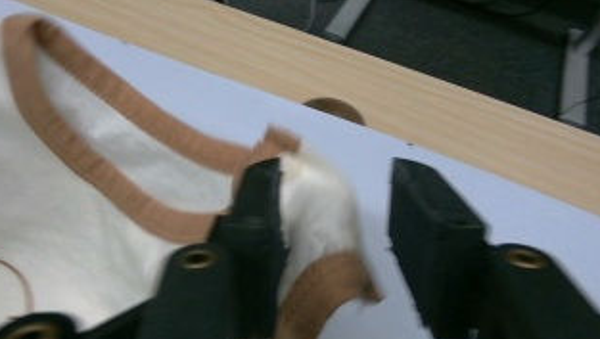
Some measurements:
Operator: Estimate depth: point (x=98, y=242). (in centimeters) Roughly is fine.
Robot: 19 cm
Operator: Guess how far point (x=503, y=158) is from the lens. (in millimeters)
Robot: 280 mm
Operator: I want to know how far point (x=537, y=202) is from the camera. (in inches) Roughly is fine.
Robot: 9 in
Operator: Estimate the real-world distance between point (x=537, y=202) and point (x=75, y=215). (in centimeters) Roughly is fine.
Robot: 24 cm
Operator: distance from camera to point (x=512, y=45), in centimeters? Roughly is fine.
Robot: 140 cm
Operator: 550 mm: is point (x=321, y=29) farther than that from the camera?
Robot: yes
